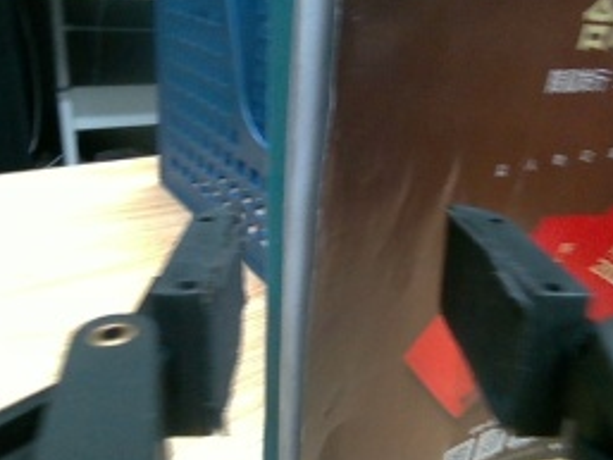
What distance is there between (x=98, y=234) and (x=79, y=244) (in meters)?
0.017

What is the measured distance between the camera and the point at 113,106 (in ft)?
6.071

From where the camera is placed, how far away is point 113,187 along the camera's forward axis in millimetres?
449

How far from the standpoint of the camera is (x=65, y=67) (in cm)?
164.3

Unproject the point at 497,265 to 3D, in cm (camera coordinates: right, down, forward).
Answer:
(2.8, 0.5, 7.8)

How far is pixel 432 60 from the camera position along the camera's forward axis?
0.108 metres

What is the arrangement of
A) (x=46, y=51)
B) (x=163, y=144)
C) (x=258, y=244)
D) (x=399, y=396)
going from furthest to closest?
(x=46, y=51)
(x=163, y=144)
(x=258, y=244)
(x=399, y=396)

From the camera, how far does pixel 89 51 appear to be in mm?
1804

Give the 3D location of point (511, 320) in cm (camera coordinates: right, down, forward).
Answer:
(2.8, 1.3, 7.3)

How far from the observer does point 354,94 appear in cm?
10.2

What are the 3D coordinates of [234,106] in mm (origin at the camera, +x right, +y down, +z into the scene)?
(-47, -81, 336)

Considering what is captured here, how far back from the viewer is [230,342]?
8.7 centimetres

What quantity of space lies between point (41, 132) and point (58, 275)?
1626 mm

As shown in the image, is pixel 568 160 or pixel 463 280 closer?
pixel 463 280

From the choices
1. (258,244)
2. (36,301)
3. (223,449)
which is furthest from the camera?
(258,244)

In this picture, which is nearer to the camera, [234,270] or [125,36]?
[234,270]

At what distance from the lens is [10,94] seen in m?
1.425

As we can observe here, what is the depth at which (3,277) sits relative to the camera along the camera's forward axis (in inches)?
12.54

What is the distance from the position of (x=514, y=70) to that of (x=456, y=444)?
0.137 meters

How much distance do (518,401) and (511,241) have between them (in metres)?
0.025

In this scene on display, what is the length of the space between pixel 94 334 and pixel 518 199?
0.349ft

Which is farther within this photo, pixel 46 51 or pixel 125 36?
pixel 125 36

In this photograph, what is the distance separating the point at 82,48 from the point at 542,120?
6.451 ft
